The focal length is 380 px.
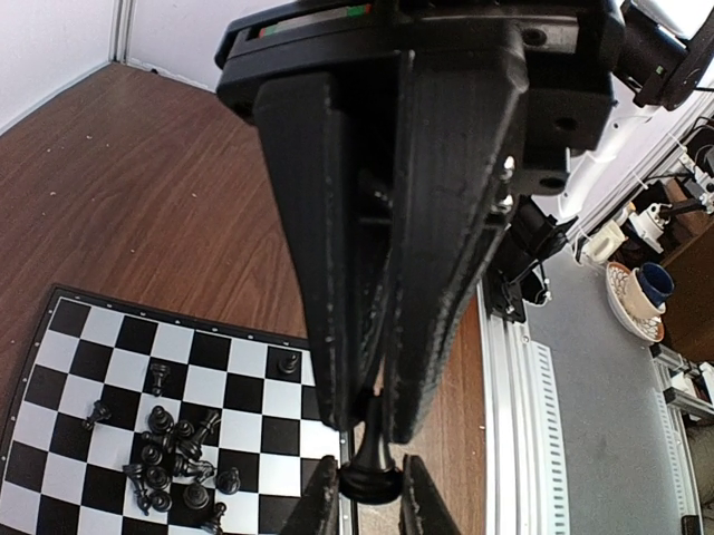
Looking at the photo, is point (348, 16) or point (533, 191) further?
point (533, 191)

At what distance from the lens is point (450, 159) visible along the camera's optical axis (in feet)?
0.204

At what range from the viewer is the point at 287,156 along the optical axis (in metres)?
0.073

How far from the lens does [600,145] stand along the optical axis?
1.076 feet

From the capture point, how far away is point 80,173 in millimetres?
342

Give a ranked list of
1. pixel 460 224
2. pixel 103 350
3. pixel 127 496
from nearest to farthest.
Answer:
pixel 460 224 → pixel 127 496 → pixel 103 350

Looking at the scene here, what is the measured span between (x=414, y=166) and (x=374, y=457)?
0.216 feet

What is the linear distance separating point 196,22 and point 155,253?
1.519ft

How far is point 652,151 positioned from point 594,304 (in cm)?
33.6

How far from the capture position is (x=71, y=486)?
0.575ft

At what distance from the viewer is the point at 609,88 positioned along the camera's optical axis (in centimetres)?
6.6

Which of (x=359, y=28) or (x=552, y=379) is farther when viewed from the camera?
(x=552, y=379)

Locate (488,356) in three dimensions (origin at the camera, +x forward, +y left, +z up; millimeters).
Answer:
(441, -149, -96)

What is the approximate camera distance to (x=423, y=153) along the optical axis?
0.208ft

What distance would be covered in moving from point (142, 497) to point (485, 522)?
304 mm

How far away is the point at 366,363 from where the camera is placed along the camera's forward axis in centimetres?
8.9

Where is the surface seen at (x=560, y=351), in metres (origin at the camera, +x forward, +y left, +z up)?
(0.505, -0.288, -0.109)

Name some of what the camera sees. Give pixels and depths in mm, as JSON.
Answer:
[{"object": "board", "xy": [68, 379], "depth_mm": 216}]
